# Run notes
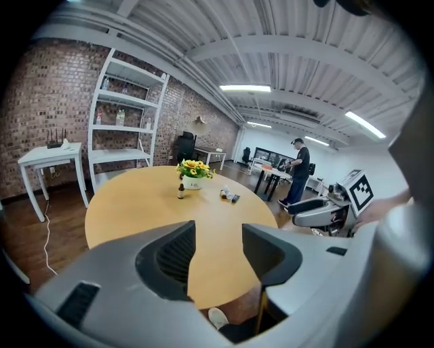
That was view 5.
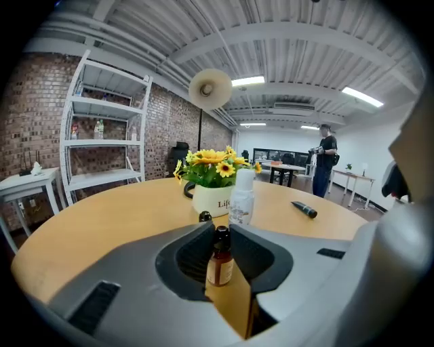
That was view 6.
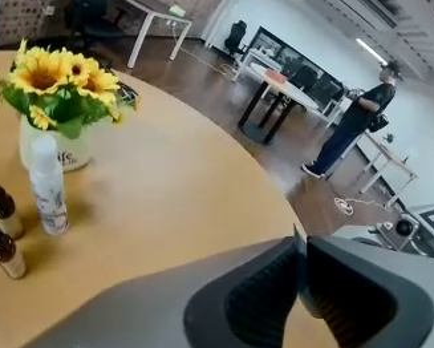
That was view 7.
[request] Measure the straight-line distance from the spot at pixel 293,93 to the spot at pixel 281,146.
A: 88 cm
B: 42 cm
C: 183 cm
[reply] A
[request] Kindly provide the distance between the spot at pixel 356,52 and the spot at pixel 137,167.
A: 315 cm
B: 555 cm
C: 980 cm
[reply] B
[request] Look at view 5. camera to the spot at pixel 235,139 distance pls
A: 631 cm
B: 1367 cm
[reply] A
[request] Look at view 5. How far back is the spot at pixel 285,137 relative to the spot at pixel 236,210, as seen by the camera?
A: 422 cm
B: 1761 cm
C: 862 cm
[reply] A
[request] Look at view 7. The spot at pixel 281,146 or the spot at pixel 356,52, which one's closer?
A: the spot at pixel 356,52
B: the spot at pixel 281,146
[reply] B
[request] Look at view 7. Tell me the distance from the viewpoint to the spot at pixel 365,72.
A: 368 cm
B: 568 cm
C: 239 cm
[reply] A
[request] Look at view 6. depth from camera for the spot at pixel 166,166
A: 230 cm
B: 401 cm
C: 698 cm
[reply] A
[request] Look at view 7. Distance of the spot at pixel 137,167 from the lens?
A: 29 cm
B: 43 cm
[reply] B
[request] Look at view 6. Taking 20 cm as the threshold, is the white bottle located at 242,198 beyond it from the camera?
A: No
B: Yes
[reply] A
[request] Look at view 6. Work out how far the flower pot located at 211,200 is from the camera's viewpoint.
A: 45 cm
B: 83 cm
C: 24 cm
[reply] C
